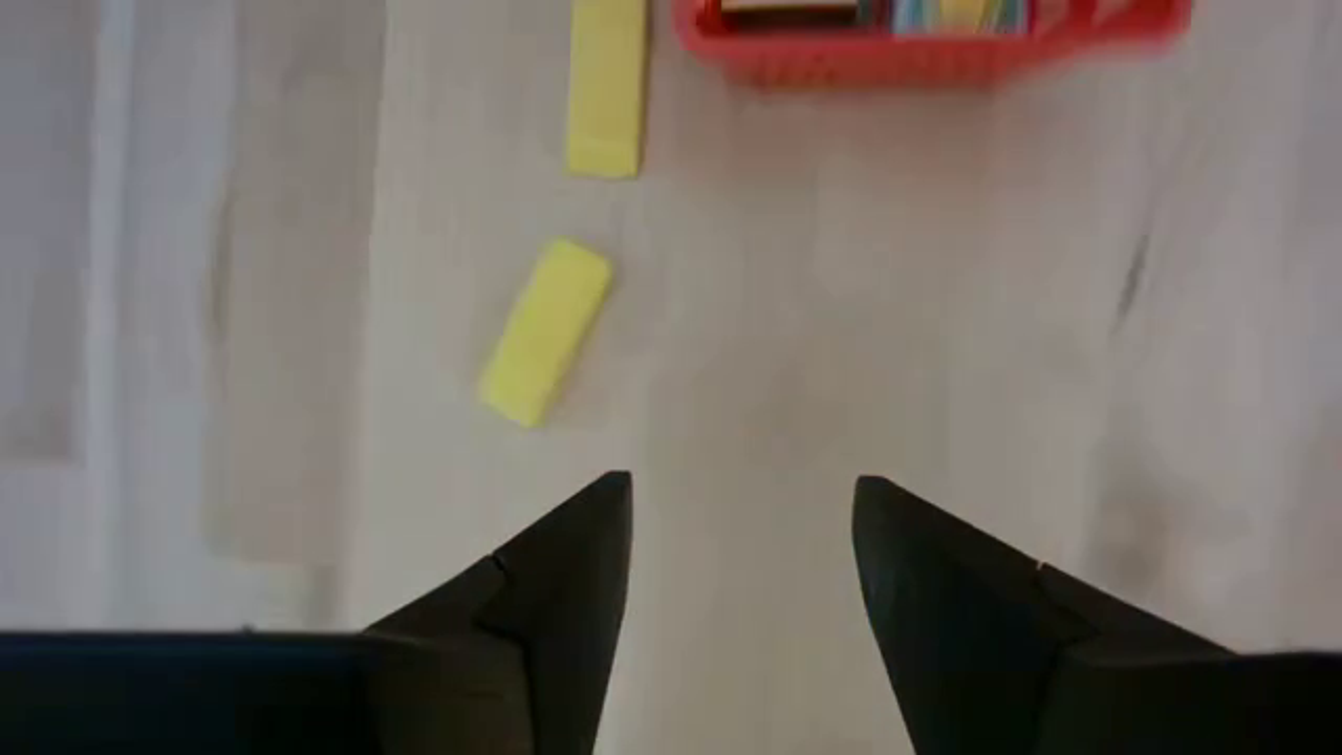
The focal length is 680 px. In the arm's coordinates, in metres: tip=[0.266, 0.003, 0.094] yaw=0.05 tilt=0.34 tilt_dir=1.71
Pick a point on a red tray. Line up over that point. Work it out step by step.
Red tray: pixel (776, 59)
Going straight down, the gripper lands at: (721, 440)
Gap right in the image ≈ 0.013 m
Gap up in the image ≈ 0.103 m
Image right, in the arm's axes = (cos(yaw), sin(yaw)) = (cos(0.05), sin(0.05)) = (0.999, 0.050)
Image up, in the arm's axes = (-sin(yaw), cos(yaw)) = (-0.050, 0.999)
Move = gap right * image right + gap up * image up = 0.013 * (0.999, 0.050) + 0.103 * (-0.050, 0.999) = (0.008, 0.104) m
Goal = tip + move = (0.266, 0.003) + (0.008, 0.104) = (0.274, 0.107) m
Length of the move = sqrt(0.008^2 + 0.104^2) = 0.104 m
Lined up to begin with (within 0.02 m)? 0.104 >= 0.02, so no
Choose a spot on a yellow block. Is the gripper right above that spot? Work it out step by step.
Yellow block: pixel (556, 307)
Going straight down, the gripper lands at: (721, 440)
Gap right in the image ≈ -0.051 m
Gap up in the image ≈ 0.041 m
Image right, in the arm's axes = (cos(yaw), sin(yaw)) = (cos(0.05), sin(0.05)) = (0.999, 0.050)
Image up, in the arm's axes = (-sin(yaw), cos(yaw)) = (-0.050, 0.999)
Move = gap right * image right + gap up * image up = -0.051 * (0.999, 0.050) + 0.041 * (-0.050, 0.999) = (-0.053, 0.038) m
Goal = tip + move = (0.266, 0.003) + (-0.053, 0.038) = (0.213, 0.041) m
Length of the move = sqrt((-0.053)^2 + 0.038^2) = 0.065 m
Lined up (within 0.02 m)? 0.065 >= 0.02, so no
